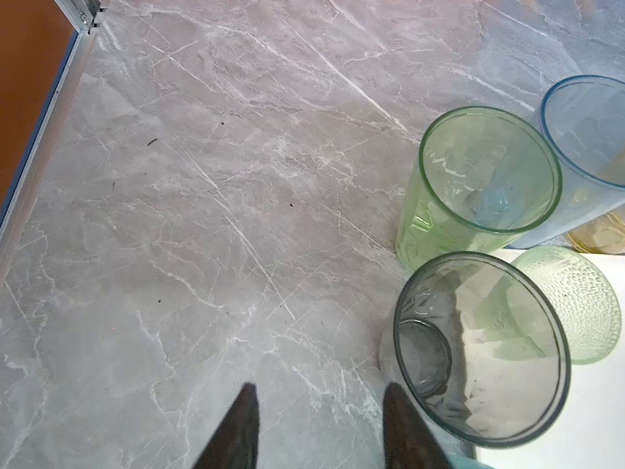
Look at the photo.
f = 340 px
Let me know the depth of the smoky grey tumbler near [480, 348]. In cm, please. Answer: 25.8cm
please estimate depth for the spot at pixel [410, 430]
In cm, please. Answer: 7.7cm
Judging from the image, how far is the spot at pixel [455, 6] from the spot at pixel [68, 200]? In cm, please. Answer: 52.3cm
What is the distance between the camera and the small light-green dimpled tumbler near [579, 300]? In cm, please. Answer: 25.4cm
